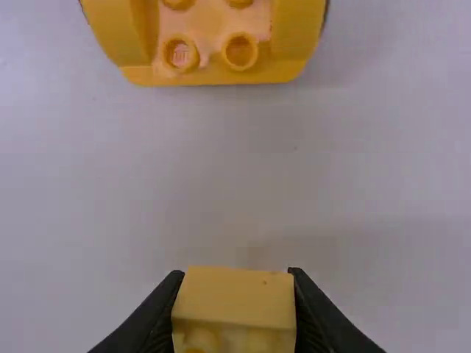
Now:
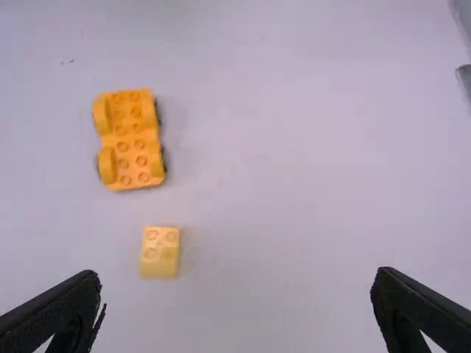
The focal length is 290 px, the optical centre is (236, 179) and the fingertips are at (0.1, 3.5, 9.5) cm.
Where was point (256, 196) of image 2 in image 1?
out of view
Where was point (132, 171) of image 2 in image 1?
[203, 25]
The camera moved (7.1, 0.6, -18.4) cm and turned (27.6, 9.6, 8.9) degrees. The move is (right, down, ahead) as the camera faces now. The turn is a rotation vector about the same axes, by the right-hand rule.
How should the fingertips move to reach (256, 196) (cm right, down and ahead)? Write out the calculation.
Match in image 1: out of view, so can't triangulate
Depth by eye ~ 29.5 cm
Right of the camera = (x - centre x) * depth / focal length = (256 - 236) * 29.5 / 290 = 2.0 cm
Down from the camera = (y - centre y) * depth / focal length = (196 - 179) * 29.5 / 290 = 1.7 cm
Offset = (right, down, depth) - fingertips = (2.0, 1.7, 29.5) - (0.1, 3.5, 9.5) = (1.9, -1.8, 20.0) cm
Would the fingertips close on that exact spot? no
